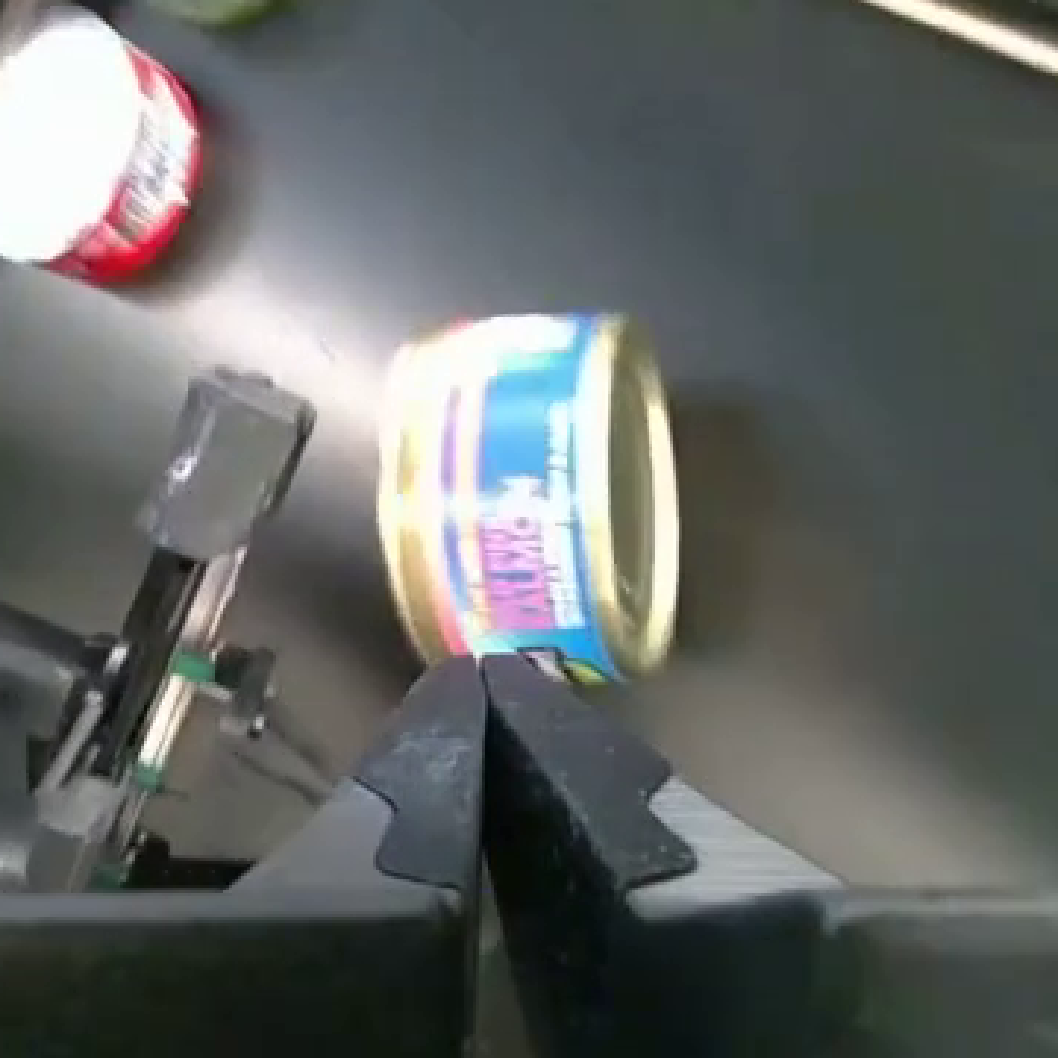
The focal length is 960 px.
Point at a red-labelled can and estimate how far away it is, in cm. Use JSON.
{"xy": [77, 148], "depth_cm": 32.2}
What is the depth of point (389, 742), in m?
0.080
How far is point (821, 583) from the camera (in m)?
0.229
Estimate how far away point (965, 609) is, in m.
0.213
